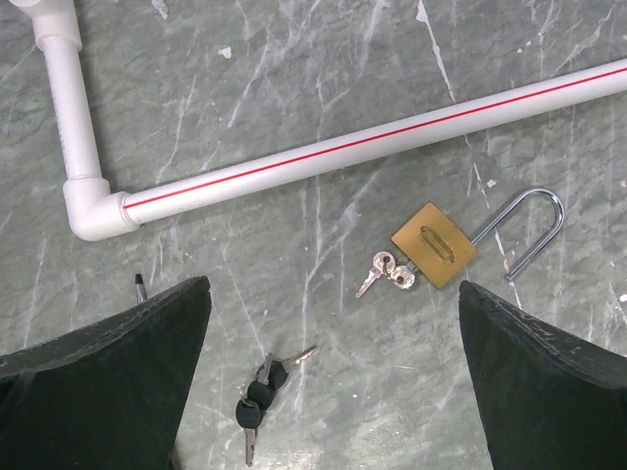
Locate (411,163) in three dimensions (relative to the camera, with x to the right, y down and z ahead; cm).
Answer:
(8.4, -6.1, 36.1)

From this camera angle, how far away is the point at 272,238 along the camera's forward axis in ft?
1.205

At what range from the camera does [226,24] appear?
0.395 meters

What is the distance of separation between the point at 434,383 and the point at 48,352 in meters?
0.306

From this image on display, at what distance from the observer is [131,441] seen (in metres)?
0.101

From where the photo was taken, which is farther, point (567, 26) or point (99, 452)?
point (567, 26)

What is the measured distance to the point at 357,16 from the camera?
38.2 cm

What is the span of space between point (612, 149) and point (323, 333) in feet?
0.946

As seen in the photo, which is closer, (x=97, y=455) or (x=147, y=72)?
(x=97, y=455)

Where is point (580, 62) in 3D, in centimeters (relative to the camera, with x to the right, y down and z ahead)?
(23.2, -15.0, 35.4)

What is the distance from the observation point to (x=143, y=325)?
10.6 centimetres

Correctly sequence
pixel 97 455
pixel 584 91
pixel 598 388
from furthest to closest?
pixel 584 91
pixel 97 455
pixel 598 388

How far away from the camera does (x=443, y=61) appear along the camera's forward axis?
36.8 cm

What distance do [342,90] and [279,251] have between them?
0.491 feet

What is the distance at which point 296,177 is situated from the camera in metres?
0.350

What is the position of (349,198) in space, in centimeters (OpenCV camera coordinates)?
(3.1, -3.1, 36.4)

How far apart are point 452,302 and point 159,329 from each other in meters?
0.278

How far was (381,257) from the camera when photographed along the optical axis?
353 millimetres

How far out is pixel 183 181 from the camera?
0.356 metres

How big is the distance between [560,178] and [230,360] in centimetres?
31.4

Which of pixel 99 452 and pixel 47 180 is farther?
pixel 47 180

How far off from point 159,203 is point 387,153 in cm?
18.6

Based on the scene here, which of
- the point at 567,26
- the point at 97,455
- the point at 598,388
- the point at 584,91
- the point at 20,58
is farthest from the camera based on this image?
the point at 20,58
